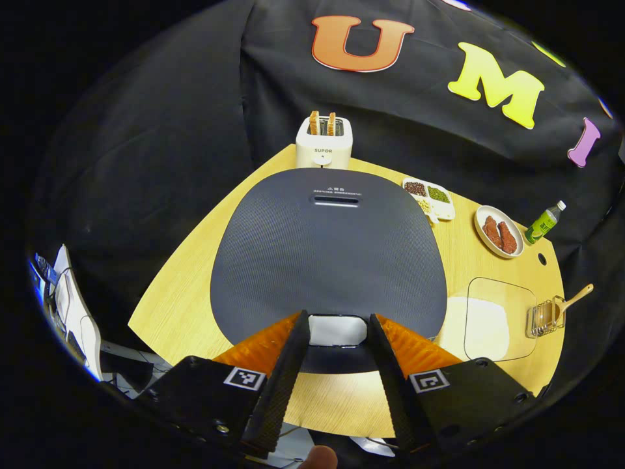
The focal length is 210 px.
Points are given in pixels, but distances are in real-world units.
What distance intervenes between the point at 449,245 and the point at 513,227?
288 mm

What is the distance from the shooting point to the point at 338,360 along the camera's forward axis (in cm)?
12.5

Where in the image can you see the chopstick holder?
(541, 320)

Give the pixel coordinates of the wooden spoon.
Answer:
(564, 305)

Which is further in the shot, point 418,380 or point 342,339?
point 342,339

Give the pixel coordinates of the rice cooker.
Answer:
(328,254)

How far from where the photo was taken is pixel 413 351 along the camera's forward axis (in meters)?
0.086

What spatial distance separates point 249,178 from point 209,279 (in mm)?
311

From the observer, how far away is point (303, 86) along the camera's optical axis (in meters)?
0.524

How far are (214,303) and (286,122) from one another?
0.726m

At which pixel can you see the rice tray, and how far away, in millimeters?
(484,326), 248 millimeters

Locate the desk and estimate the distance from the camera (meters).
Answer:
[178, 307], 0.299 meters

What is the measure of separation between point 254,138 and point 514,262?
1018 millimetres

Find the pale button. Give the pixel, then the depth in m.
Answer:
(338, 331), 0.137 m

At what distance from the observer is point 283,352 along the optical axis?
9.4 cm

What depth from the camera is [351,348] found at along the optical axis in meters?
0.129

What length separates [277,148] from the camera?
752 millimetres

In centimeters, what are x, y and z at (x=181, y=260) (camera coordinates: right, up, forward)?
(-27.0, -5.8, 36.1)

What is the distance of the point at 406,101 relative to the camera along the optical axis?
1.477ft

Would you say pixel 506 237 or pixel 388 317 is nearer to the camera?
pixel 388 317

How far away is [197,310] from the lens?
11.78 inches

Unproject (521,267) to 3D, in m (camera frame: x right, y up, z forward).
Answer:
(0.539, -0.099, 0.329)

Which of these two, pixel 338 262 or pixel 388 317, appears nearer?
pixel 388 317
